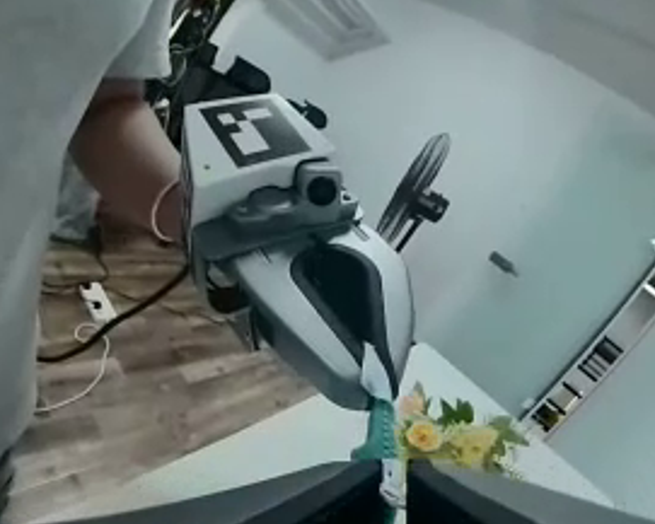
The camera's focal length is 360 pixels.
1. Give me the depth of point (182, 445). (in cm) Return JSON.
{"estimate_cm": 119}
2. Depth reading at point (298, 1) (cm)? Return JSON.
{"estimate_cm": 277}
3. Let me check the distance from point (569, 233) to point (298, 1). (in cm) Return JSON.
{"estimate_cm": 283}
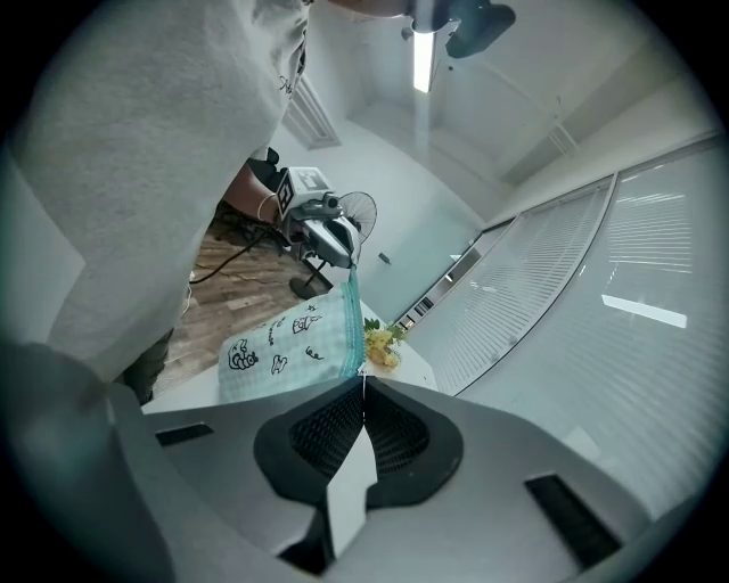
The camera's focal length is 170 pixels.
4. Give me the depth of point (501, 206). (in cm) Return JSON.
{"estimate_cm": 207}
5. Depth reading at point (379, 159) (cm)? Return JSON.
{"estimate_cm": 240}
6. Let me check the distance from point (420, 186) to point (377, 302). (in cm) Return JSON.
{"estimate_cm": 194}
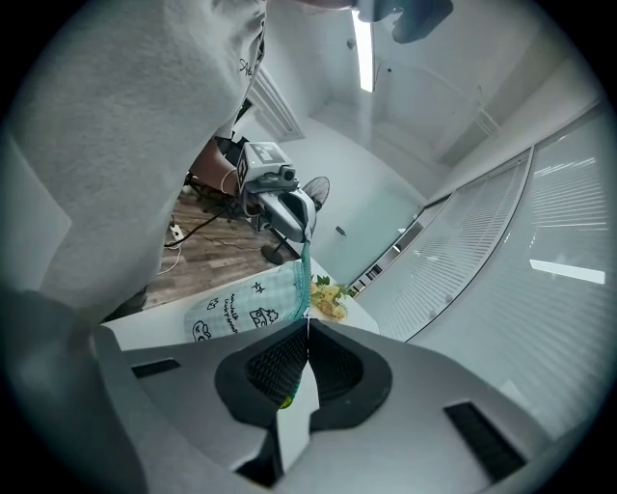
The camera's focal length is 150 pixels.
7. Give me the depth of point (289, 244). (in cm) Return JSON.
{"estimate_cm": 290}
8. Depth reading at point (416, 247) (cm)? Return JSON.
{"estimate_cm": 125}
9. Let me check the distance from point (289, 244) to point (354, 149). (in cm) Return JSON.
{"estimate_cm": 229}
